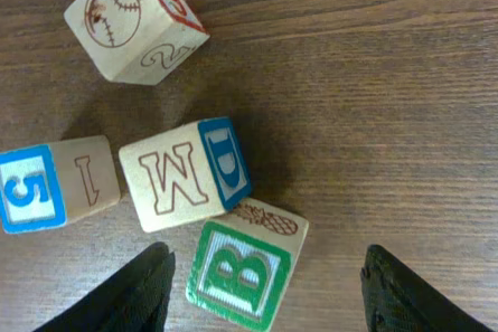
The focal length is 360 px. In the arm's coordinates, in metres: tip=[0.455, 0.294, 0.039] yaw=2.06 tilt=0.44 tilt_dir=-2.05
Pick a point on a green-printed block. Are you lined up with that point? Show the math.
Green-printed block: pixel (242, 265)
Where the gripper would land: (280, 238)
Error right in the picture ≈ -0.011 m
Error up in the picture ≈ -0.009 m
Picture right, in the arm's axes = (cos(yaw), sin(yaw)) = (cos(2.06), sin(2.06)) = (-0.470, 0.883)
Picture up, in the arm's axes = (-sin(yaw), cos(yaw)) = (-0.883, -0.470)
Move = error right × picture right + error up × picture up = -0.011 × (-0.470, 0.883) + (-0.009) × (-0.883, -0.470) = (0.013, -0.005) m
Goal = tip + move = (0.455, 0.294) + (0.013, -0.005) = (0.468, 0.289) m
Length of the move = √(0.013² + (-0.005)²) = 0.014 m
Lined up (within 0.02 m)? 0.014 < 0.02, so yes
